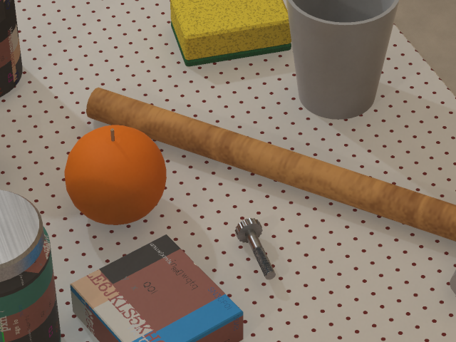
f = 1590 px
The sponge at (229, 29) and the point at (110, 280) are 282mm apart.
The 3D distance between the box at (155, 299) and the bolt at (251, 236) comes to 100mm.
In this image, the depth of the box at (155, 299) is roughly 1058mm.
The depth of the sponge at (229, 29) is 1266mm.
